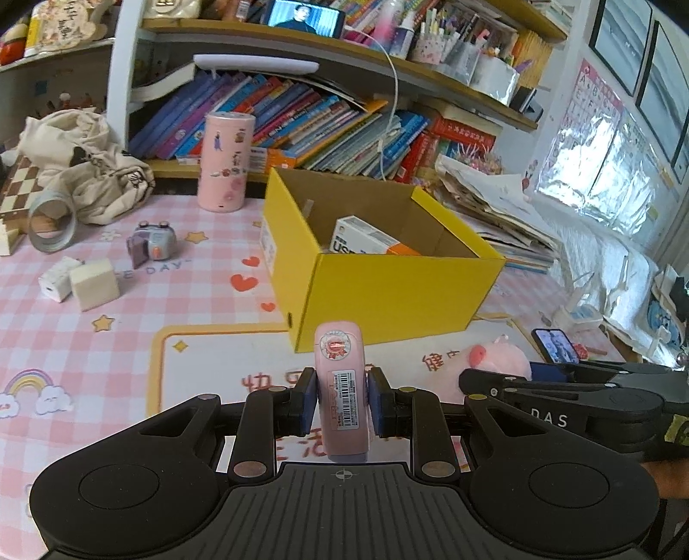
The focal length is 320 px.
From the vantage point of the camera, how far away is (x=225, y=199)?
49.6 cm

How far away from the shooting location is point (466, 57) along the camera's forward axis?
0.49 m

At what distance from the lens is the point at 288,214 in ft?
1.06

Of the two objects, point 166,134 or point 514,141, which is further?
point 514,141

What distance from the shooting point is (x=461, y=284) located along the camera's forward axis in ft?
1.14

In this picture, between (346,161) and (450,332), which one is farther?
(346,161)

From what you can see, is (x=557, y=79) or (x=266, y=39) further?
(x=557, y=79)

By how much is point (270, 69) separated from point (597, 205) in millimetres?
1843

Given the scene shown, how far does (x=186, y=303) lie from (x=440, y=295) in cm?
28.5

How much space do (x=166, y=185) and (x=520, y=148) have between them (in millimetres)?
871

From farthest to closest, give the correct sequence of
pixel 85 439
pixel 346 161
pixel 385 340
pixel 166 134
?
1. pixel 346 161
2. pixel 166 134
3. pixel 385 340
4. pixel 85 439

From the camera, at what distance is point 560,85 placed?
1.846 ft

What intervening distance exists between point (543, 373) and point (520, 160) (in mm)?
749

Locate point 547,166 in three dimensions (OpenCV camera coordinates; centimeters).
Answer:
(87.6, -57.3, 111.4)

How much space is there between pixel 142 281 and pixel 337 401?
32.1 cm

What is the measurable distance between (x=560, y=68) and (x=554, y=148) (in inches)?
24.37

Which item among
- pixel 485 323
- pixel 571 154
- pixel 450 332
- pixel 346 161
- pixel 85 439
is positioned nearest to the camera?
pixel 85 439

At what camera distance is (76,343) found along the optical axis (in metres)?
0.24

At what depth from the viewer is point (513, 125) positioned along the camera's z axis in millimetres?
675

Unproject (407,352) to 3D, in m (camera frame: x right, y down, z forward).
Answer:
(0.071, 0.063, 0.364)

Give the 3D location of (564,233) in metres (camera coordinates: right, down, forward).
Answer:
(0.888, -0.263, 1.072)

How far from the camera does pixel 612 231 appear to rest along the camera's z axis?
1.53 m

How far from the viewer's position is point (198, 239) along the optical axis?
0.43 metres
